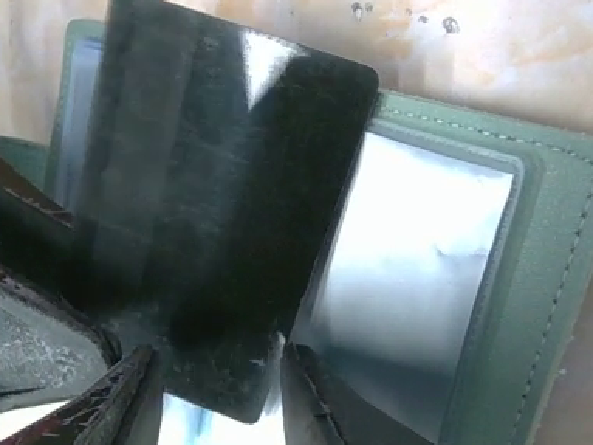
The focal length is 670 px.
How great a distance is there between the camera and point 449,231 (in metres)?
0.128

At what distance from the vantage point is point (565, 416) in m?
0.119

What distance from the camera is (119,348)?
0.140 meters

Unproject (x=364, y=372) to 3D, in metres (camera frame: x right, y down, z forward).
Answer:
(0.014, 0.032, 0.141)

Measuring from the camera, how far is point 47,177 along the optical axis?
0.676ft

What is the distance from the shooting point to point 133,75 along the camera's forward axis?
0.466ft

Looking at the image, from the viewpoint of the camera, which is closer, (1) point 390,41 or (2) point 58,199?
(1) point 390,41

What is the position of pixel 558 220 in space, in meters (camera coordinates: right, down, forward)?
(0.044, 0.000, 0.117)

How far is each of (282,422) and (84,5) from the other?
0.134 meters

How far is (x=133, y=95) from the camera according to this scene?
0.143 metres

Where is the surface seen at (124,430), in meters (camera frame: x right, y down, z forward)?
(-0.028, 0.034, 0.105)

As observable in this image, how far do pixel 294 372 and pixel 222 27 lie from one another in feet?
0.228

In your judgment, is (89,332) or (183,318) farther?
(183,318)

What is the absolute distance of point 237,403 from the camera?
15.3 cm

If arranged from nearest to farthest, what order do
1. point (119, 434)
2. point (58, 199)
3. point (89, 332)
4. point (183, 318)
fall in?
point (119, 434), point (89, 332), point (183, 318), point (58, 199)

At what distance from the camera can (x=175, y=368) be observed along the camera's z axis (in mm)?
155

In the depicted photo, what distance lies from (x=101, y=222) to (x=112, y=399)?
5.5cm

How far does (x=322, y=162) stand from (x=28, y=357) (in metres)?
0.073

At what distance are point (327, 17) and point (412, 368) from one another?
2.96 inches

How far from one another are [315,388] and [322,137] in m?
0.050

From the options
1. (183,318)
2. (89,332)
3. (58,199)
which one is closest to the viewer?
(89,332)

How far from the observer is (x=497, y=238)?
0.123 meters
